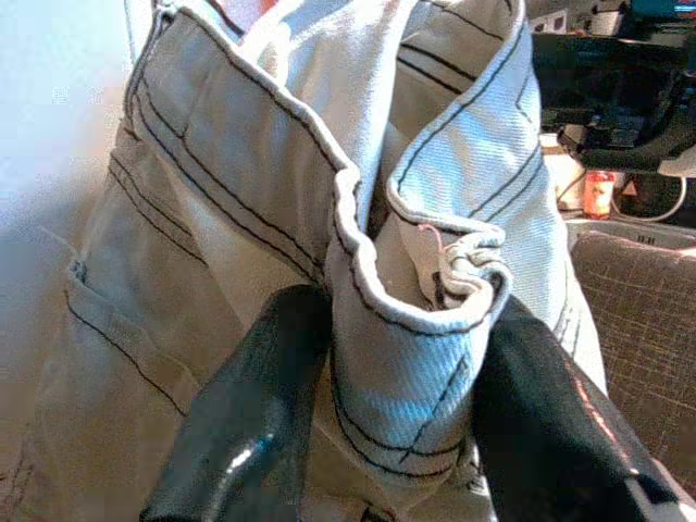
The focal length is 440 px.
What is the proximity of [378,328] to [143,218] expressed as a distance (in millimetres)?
109

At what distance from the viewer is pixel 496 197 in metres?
0.102

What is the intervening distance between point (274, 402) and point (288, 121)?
58 mm

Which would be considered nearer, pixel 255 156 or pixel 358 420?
pixel 358 420

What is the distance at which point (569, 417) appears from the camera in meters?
0.058

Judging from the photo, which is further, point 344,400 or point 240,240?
point 240,240

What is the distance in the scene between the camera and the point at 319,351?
7.5 cm

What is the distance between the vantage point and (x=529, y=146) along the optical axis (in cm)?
10.2

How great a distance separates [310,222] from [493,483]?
58 mm

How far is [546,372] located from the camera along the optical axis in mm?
62

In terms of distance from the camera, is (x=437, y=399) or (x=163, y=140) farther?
(x=163, y=140)

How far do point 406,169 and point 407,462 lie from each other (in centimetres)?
5.5

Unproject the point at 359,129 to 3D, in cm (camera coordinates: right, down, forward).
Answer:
(0.2, -2.9, 9.8)

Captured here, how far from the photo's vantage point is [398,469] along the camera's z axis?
2.88 inches

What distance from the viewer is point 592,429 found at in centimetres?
5.7

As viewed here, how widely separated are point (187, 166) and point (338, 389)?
7.0 centimetres

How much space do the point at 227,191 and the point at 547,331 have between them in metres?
0.077

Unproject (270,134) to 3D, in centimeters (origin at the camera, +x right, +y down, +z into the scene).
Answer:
(-1.8, -2.8, 9.7)

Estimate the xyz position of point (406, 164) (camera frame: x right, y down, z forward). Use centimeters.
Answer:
(1.1, -1.9, 9.0)

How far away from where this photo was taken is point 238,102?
3.99 inches

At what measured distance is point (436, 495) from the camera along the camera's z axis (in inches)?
3.40
